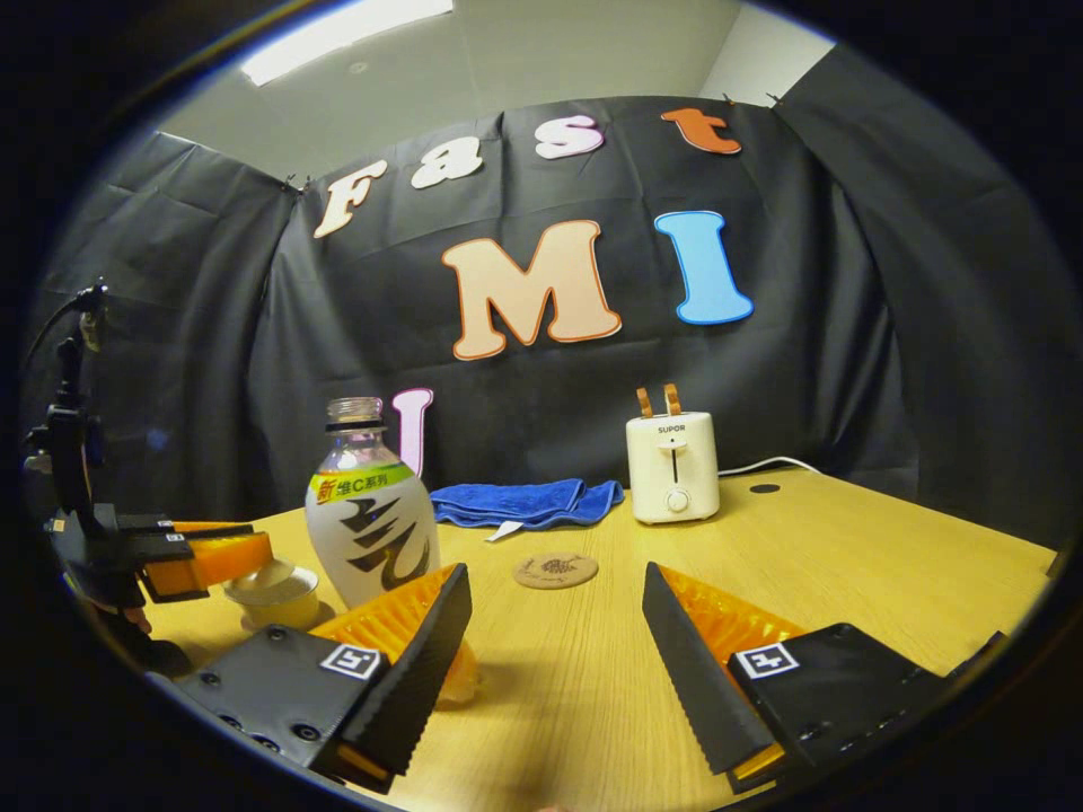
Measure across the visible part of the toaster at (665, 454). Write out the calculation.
Physical span ≈ 12.2 cm
Opposite edges: (628, 457), (715, 450)
Span in pixels = √((715 - 628)² + (457 - 450)²) = 87 px
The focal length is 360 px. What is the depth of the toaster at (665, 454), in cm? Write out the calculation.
Distance = focal length × physical span / span in pixels = 360 × 12.2 / 87 = 50.5 cm
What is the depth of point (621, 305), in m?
0.724
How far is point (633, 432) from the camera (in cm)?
49.8
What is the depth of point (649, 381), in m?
0.724
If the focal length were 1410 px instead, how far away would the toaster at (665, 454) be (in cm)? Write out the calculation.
Distance = focal length × physical span / span in pixels = 1410 × 12.2 / 87 = 197.7 cm
